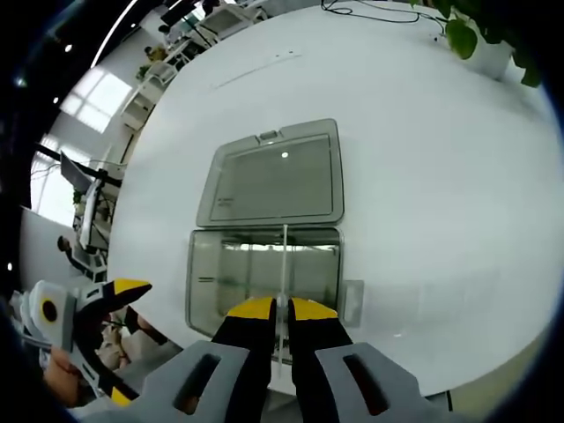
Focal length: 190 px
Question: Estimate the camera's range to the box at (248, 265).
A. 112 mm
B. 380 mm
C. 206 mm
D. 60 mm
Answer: C

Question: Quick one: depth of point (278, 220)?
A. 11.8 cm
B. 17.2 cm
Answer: B

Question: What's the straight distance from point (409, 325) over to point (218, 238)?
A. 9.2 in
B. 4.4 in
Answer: A

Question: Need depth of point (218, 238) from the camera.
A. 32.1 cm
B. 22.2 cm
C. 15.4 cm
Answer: B

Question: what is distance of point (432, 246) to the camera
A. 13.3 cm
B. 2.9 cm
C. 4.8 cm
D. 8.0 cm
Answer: A

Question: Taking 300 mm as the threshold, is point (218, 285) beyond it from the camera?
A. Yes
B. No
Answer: B

